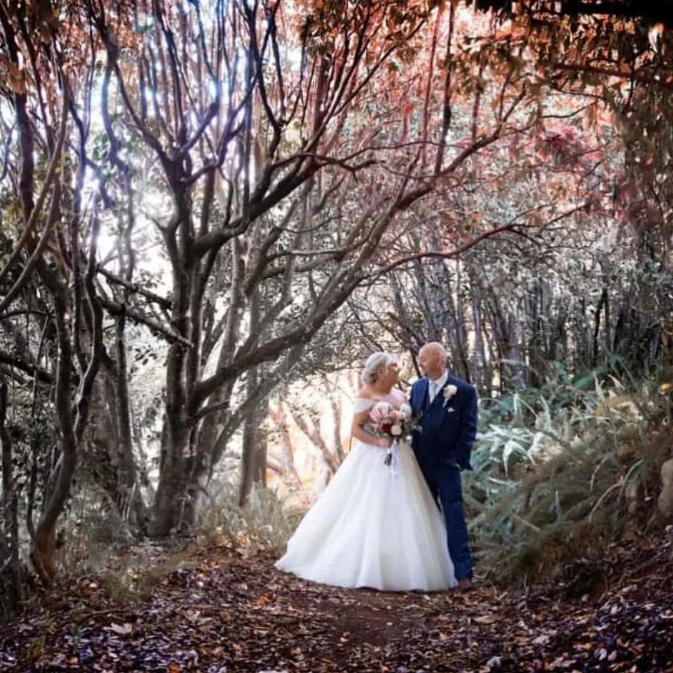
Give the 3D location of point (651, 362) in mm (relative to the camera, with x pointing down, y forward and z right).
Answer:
(262, 8672, 3197)

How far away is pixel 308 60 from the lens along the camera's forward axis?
273 inches

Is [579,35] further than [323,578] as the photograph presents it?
No

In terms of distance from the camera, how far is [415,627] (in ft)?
16.6

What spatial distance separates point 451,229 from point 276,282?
2092mm

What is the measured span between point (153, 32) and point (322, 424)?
563 inches

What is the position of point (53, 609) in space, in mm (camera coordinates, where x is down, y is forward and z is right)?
(1438, 4496, -1487)

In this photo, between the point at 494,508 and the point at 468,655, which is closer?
the point at 468,655

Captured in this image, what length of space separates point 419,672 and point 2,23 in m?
3.52

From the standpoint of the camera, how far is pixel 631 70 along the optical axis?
13.2 ft

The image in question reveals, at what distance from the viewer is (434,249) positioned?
31.0 ft

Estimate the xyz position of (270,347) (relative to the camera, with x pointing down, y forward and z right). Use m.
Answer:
(0.09, 6.67, -0.51)

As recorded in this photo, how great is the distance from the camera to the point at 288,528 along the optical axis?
8008 millimetres

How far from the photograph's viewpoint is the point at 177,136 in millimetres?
6293

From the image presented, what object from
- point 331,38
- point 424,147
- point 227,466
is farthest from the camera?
point 227,466

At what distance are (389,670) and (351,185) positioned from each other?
5861 millimetres

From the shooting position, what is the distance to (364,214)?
291 inches

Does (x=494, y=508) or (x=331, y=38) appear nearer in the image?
(x=331, y=38)

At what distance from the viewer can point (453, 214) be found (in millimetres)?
8438

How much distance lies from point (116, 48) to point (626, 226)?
5137mm

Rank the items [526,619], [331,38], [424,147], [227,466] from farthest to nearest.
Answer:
[227,466], [424,147], [331,38], [526,619]

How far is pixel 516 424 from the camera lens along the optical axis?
28.2ft

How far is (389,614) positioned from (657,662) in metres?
2.56
